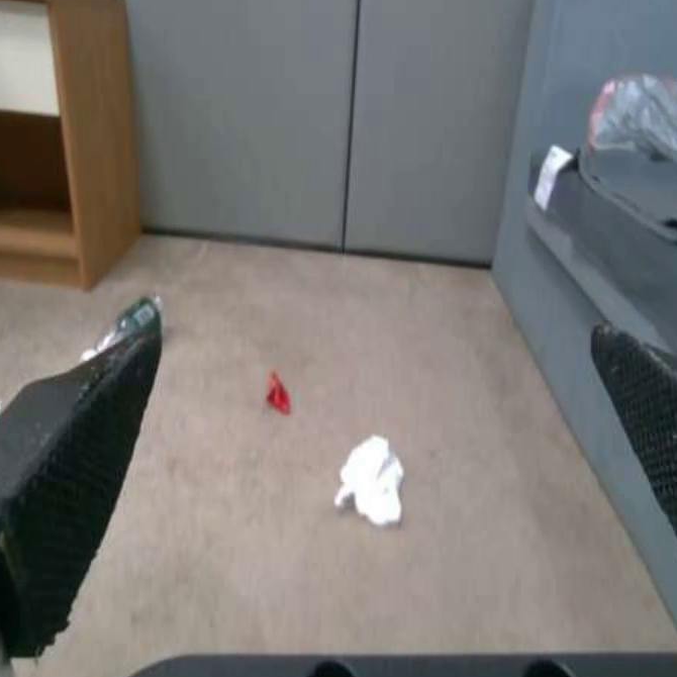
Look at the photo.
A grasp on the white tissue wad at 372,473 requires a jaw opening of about 8.2 centimeters.
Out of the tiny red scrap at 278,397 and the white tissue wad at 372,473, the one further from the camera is the tiny red scrap.
